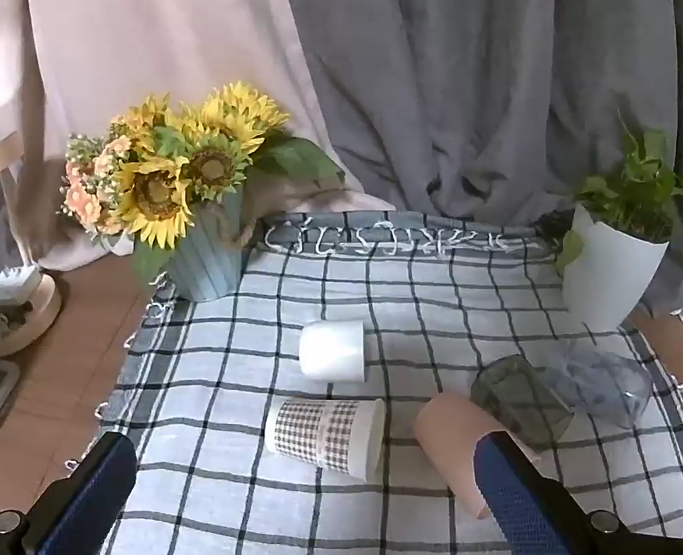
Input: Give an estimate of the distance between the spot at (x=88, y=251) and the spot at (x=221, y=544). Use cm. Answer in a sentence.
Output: The segment joining the spot at (x=88, y=251) and the spot at (x=221, y=544) has a length of 57.8 cm.
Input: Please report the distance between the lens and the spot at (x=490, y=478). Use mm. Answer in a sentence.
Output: From the lens, the spot at (x=490, y=478) is about 91 mm away.
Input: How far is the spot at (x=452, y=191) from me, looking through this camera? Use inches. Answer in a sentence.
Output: From the lens, the spot at (x=452, y=191) is about 23.9 in away.
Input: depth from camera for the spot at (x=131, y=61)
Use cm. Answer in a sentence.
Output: The spot at (x=131, y=61) has a depth from the camera of 45.2 cm.
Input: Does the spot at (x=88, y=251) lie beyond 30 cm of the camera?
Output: yes
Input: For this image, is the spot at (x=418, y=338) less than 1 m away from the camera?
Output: yes
